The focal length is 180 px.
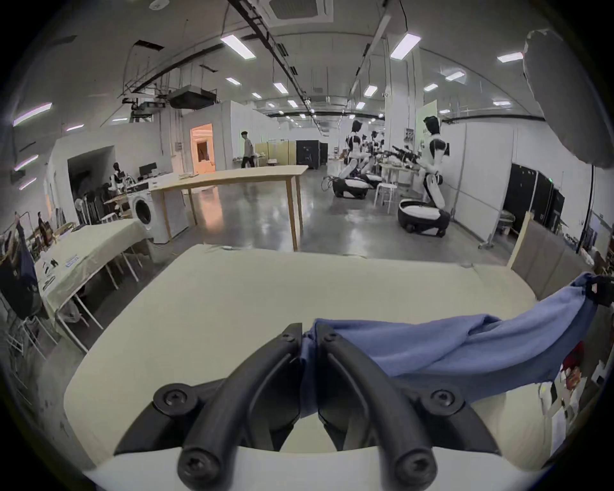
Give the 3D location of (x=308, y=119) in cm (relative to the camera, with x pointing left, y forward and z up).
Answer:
(-5.7, 599.9, 496.6)

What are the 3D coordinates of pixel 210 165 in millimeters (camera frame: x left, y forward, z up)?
(3650, 5821, 3049)

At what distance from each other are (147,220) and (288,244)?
182.8 cm

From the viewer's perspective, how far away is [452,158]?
7.429 ft

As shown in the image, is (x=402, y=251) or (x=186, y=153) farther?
(x=186, y=153)

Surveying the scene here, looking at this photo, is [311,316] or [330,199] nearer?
[311,316]

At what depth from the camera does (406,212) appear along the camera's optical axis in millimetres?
2020

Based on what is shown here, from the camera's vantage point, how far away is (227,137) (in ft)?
17.161

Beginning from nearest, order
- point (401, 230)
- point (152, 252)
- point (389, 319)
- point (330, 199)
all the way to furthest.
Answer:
point (389, 319), point (152, 252), point (401, 230), point (330, 199)

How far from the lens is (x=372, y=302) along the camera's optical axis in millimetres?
565

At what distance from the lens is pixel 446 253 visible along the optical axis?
1.643 metres

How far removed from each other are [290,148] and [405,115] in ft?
14.200

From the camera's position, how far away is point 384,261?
2.574ft

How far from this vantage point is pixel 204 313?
0.516 m

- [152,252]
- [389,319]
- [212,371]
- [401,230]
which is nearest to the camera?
[212,371]

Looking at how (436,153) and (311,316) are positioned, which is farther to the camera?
(436,153)

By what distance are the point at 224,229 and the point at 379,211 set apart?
238.6cm

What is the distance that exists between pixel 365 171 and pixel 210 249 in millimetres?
4336

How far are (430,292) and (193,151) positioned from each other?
787.6 cm

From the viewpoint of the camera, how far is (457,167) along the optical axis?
2178mm

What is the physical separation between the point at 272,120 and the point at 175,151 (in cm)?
406.5

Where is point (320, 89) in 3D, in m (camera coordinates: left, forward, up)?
(-0.540, 5.572, 6.383)

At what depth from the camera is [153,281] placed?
63.8 centimetres
